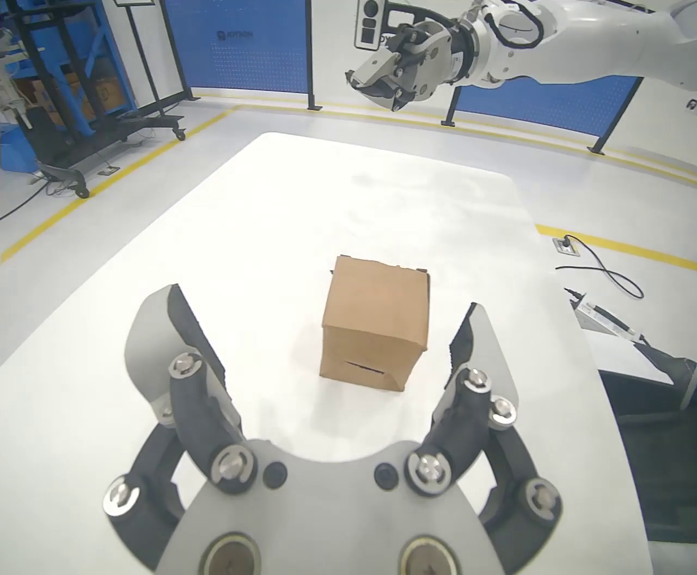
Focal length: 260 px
Looking at the picture, what's the actual width of the carton? Roughly is fine.
Answer: Around 7 centimeters
Report the longest visible dimension of the carton. Roughly is fine.
Answer: Around 11 centimeters
Tell me how far into the scene the carton sits, measured from the camera. Roughly is fine.
Answer: Around 18 centimeters
